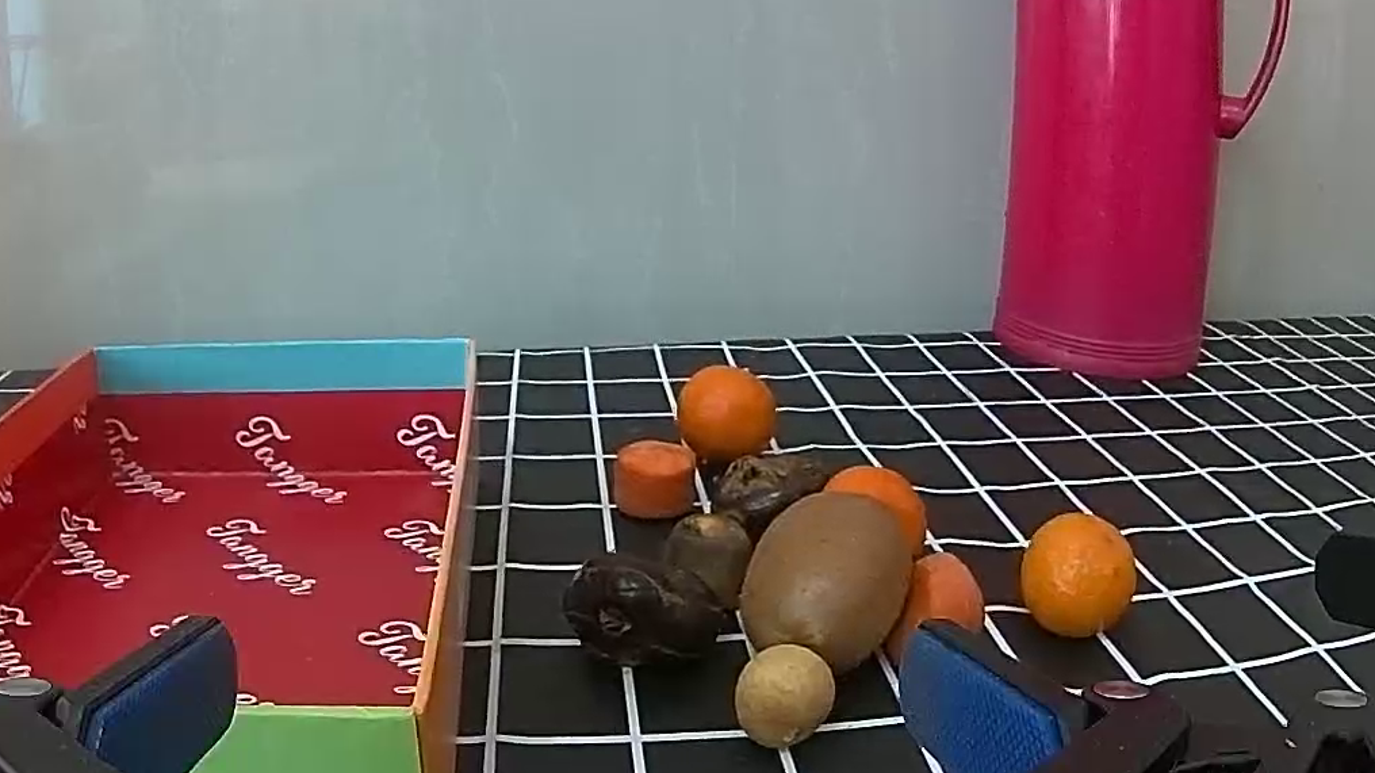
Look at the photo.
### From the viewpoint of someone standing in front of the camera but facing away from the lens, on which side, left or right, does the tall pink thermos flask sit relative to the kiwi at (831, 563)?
Right

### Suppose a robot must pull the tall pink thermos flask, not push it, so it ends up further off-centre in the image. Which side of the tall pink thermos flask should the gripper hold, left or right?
Right

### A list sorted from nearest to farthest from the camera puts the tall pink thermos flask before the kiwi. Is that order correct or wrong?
Wrong

